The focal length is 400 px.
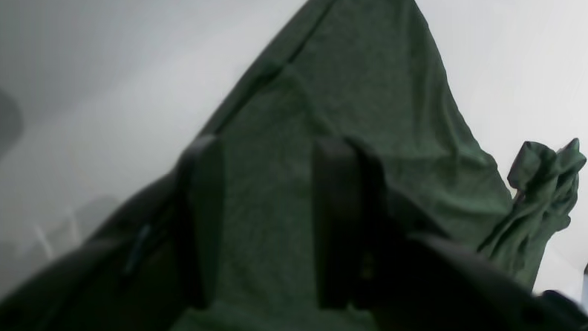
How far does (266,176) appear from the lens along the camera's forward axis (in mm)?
257

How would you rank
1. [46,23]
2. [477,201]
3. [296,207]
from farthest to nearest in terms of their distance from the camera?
[477,201], [296,207], [46,23]

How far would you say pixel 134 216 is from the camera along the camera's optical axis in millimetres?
84

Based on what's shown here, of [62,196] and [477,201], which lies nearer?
[62,196]

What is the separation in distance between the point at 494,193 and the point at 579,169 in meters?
0.224

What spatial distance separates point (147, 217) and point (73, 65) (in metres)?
0.135

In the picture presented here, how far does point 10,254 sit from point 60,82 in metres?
0.083

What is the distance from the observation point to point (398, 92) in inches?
12.27

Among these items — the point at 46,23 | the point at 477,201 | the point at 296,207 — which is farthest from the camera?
the point at 477,201

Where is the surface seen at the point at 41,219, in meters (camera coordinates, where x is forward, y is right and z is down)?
(0.186, -0.120, 0.026)

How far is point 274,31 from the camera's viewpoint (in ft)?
0.796

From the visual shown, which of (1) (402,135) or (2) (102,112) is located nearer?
(2) (102,112)

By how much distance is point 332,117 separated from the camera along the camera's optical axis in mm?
279

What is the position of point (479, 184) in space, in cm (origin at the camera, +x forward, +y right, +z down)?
(41.3, 18.5, 1.9)

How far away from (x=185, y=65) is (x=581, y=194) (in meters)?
0.663

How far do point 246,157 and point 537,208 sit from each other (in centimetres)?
41.6

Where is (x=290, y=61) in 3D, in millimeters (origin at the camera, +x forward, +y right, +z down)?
(252, -3, -64)

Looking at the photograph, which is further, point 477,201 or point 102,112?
point 477,201

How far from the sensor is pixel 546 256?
0.626m

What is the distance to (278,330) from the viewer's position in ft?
0.932

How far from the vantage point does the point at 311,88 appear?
26.4cm

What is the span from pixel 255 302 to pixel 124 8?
0.192 m

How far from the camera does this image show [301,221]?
0.280m
